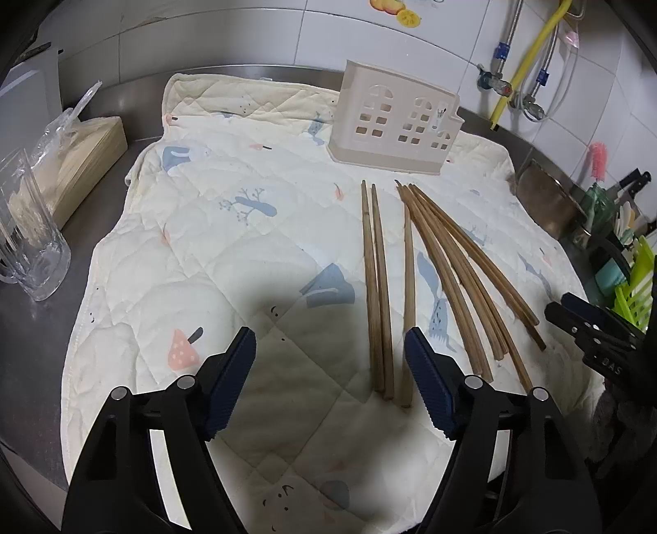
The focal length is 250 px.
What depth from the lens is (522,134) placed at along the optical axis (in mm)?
468

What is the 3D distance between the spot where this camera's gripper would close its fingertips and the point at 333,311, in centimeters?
5.1

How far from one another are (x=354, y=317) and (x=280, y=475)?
0.396 feet

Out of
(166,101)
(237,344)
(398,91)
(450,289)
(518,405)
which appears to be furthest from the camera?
(166,101)

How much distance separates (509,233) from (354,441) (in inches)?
14.14

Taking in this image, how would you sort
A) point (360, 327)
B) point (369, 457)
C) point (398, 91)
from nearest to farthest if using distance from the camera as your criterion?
point (369, 457) < point (360, 327) < point (398, 91)

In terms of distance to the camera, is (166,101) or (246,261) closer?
(246,261)

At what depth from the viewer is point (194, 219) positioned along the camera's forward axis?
0.210m

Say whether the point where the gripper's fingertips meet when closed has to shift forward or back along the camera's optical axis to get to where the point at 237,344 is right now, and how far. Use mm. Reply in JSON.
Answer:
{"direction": "back", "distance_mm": 37}

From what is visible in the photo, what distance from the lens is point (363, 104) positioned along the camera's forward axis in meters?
0.264

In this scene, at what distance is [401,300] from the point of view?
0.200 m

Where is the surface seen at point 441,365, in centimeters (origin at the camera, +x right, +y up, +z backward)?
(4.1, -3.7, -8.3)

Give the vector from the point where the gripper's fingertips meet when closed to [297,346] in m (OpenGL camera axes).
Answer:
(-0.022, -0.018, -0.028)

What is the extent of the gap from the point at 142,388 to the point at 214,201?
185 mm

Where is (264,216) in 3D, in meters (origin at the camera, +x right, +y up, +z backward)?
(-0.063, 0.046, -0.231)

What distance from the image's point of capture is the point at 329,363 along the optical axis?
0.509ft

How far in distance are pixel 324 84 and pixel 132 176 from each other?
31.8 cm

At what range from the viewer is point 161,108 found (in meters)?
0.293

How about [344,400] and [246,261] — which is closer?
[344,400]

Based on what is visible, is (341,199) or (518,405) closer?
(518,405)

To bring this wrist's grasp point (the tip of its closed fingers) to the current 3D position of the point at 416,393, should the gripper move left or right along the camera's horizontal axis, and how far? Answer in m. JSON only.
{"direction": "right", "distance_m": 0.058}

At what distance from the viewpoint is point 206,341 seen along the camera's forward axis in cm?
14.5

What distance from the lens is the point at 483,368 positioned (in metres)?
0.164

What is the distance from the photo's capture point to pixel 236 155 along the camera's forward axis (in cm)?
29.3

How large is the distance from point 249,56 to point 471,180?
0.457 meters

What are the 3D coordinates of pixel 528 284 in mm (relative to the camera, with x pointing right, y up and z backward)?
(251, -25, -250)

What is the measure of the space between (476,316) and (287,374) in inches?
6.69
